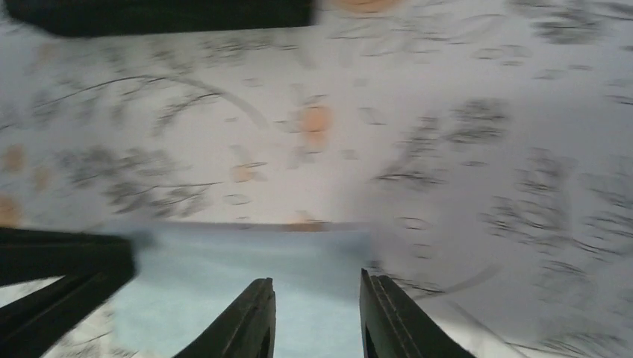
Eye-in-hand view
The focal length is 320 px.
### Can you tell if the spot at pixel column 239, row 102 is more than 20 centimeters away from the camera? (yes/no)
No.

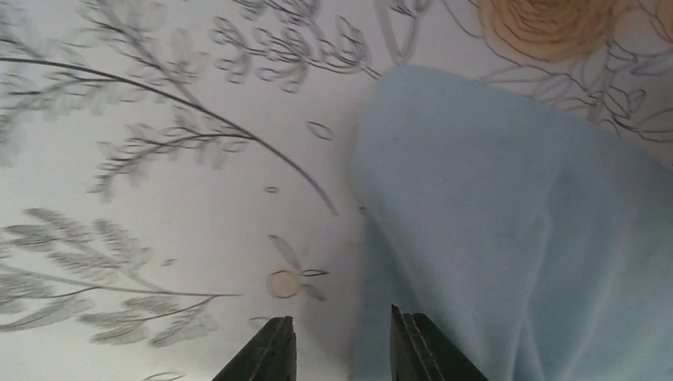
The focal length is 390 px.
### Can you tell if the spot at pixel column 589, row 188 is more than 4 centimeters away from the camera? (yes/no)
Yes.

